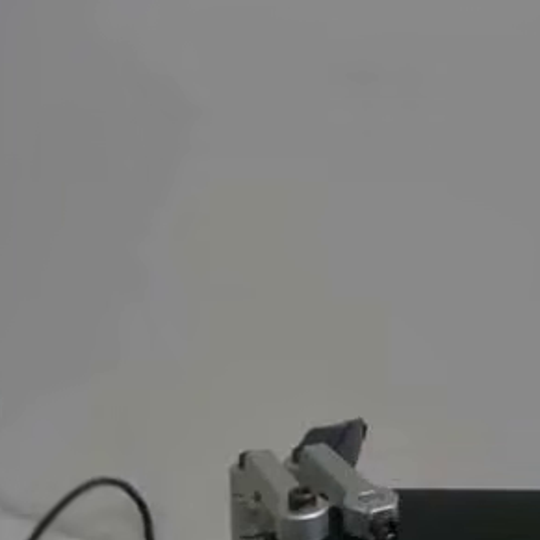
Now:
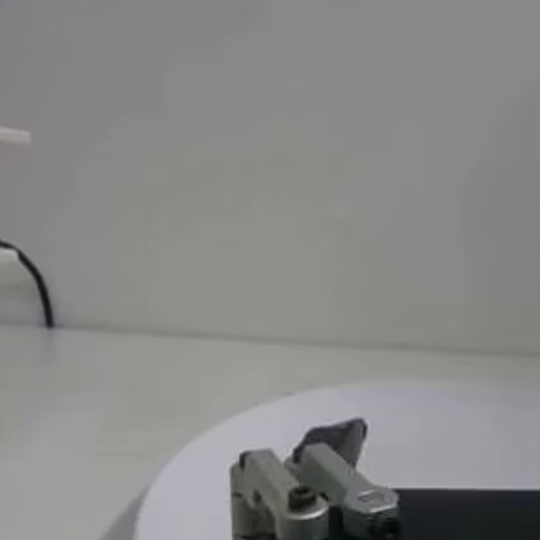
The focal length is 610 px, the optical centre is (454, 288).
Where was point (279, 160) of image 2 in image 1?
[410, 432]
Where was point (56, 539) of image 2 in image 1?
out of view
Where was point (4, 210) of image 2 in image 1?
[129, 433]
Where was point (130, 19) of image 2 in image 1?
[272, 249]
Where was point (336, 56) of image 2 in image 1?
[497, 315]
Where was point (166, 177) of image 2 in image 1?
[283, 428]
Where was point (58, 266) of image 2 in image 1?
[167, 502]
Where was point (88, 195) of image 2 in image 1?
[204, 433]
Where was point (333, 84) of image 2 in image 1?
[488, 349]
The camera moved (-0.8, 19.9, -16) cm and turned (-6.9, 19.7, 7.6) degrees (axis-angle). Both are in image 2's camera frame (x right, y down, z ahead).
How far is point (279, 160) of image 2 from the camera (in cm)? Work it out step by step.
Match in image 1: (410, 432)
Lens distortion: small
With the camera's turn undone = (410, 432) rotated by (6.9, -19.7, -7.6) degrees = (205, 384)
Parallax in y = 384 - 160 = 224 px
Pixels from centre = 384 - 288 = 96 px
Depth = (focal length * move down - pixels from centre * move ahead) / parallax = (610 * 19.9 - 96 * (-16)) / 224 = (12139 - (-1536)) / 224 = 13675 / 224 = 61.0 cm
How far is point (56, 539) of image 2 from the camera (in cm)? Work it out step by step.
Match in image 1: out of view, so can't triangulate
Depth by eye ~ 29.4 cm
